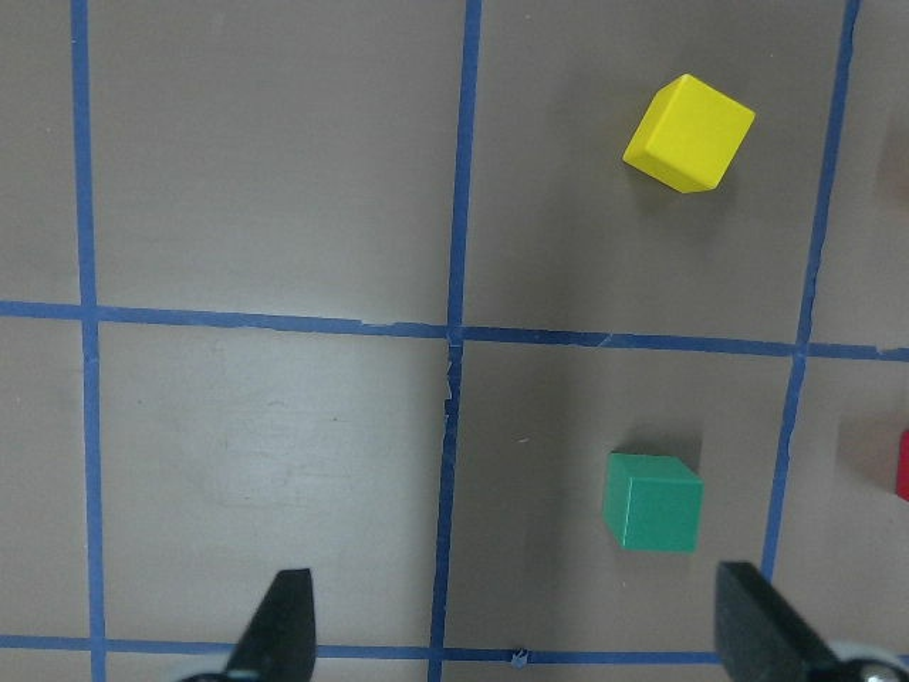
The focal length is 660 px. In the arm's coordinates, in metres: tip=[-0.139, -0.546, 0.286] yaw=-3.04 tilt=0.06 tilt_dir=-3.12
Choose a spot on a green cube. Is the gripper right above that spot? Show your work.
Green cube: at (651, 503)
Where the gripper would land: (453, 378)
Offset right in the image ≈ 0.121 m
Offset up in the image ≈ -0.077 m
Image right, in the arm's axes = (cos(yaw), sin(yaw)) = (cos(-3.04), sin(-3.04)) = (-0.995, -0.101)
Image up, in the arm's axes = (-sin(yaw), cos(yaw)) = (0.101, -0.995)
Move = offset right * image right + offset up * image up = 0.121 * (-0.995, -0.101) + (-0.077) * (0.101, -0.995) = (-0.128, 0.064) m
New position = tip + move = (-0.139, -0.546) + (-0.128, 0.064) = (-0.267, -0.482) m
Distance to move = sqrt((-0.128)^2 + 0.064^2) = 0.143 m
Lined up (within 0.02 m)? 0.143 >= 0.02, so no
